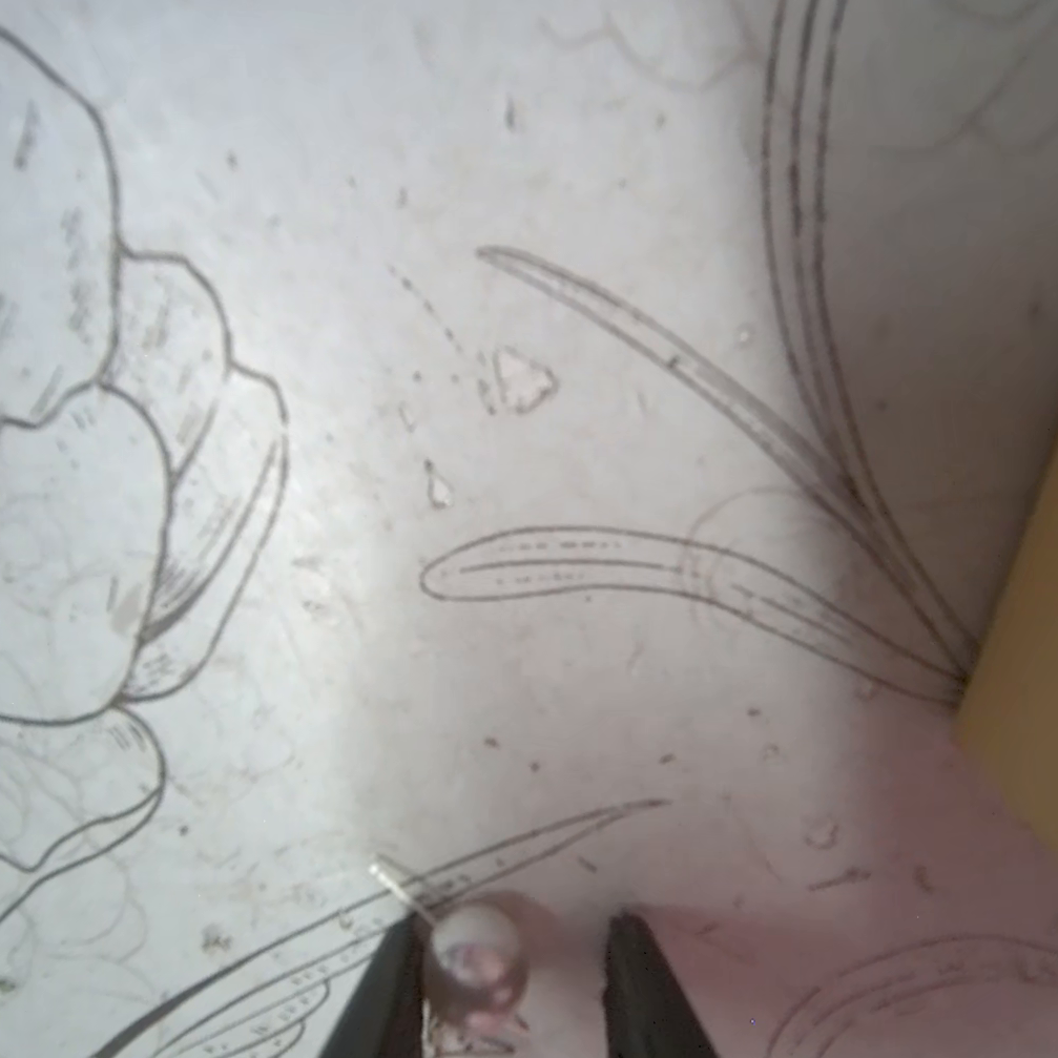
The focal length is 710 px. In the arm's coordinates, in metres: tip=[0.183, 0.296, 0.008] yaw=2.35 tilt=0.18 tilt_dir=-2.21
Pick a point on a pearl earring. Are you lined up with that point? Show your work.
Pearl earring: at (480, 960)
Where the gripper would land: (517, 965)
Offset right in the picture ≈ -0.005 m
Offset up in the picture ≈ 0.001 m
Picture right, in the arm's axes = (cos(yaw), sin(yaw)) = (cos(2.35), sin(2.35)) = (-0.703, 0.711)
Picture up, in the arm's axes = (-sin(yaw), cos(yaw)) = (-0.711, -0.703)
Move = offset right × picture right + offset up × picture up = -0.005 × (-0.703, 0.711) + 0.001 × (-0.711, -0.703) = (0.003, -0.004) m
New position = tip + move = (0.183, 0.296) + (0.003, -0.004) = (0.186, 0.292) m
Length of the move = √(0.003² + (-0.004)²) = 0.005 m
Lined up (within 0.02 m)? 0.005 < 0.02, so yes
